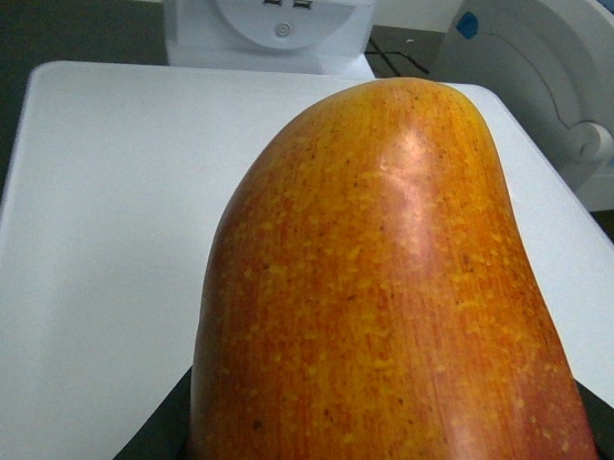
- true distance the spot at pixel [324, 428] to the spot at pixel [226, 128] (centimetres): 25.1
- pixel of the mango: [398, 303]
